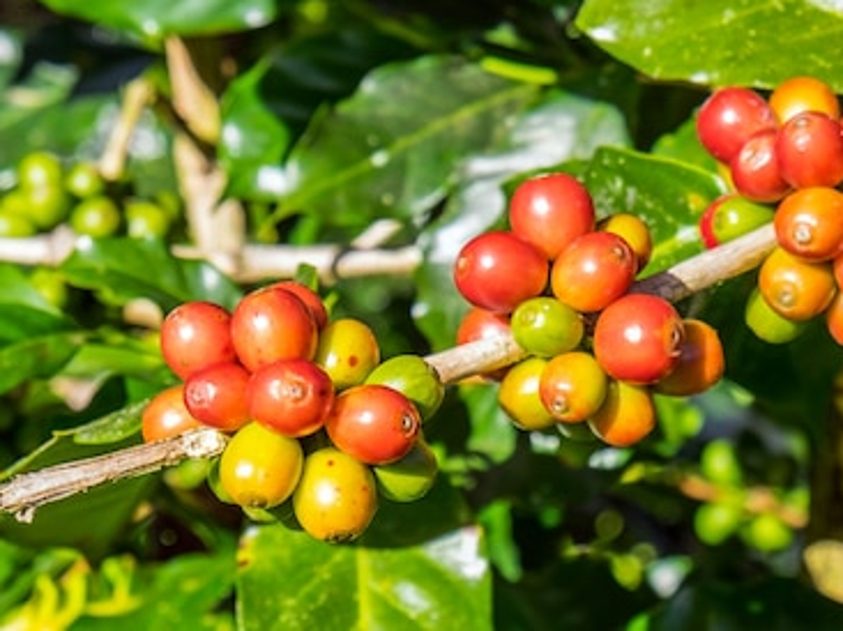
[INFO] 3D dist the red coffee cherry at 500,270 to the coffee cherry cluster at 298,408: 4.1 centimetres
[INFO] the red coffee cherry at 500,270 camera depth: 36.1 centimetres
[INFO] depth of the coffee cherry cluster at 298,408: 33.7 centimetres
[INFO] the spot at pixel 664,222 z distance from camera: 41.9 centimetres
[INFO] less depth (the spot at pixel 528,282 vs the spot at pixel 153,8): The spot at pixel 528,282
[INFO] camera range to the spot at pixel 282,454: 34.1 centimetres
[INFO] Distance (the spot at pixel 282,454, the spot at pixel 528,282): 4.7 centimetres
